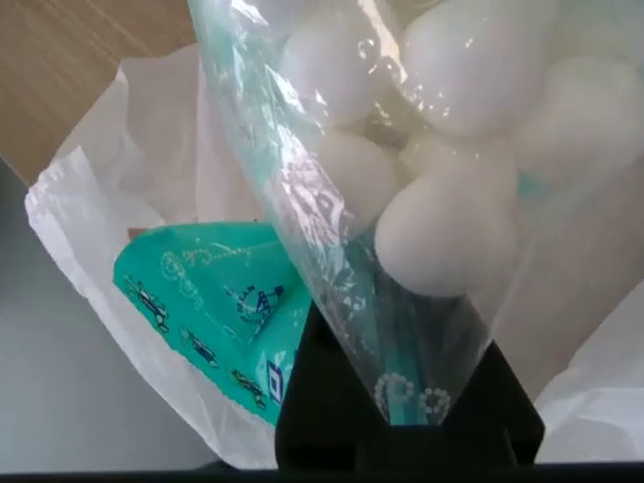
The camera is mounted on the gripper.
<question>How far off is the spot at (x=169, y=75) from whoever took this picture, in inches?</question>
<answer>7.7</answer>
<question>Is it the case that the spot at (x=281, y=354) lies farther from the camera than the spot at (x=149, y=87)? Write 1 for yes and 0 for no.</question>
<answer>0</answer>
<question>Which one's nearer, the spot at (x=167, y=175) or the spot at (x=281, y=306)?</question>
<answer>spot at (x=281, y=306)</answer>
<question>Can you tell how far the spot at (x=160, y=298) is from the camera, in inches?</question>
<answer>4.3</answer>
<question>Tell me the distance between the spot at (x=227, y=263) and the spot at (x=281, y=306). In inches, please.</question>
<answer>0.7</answer>
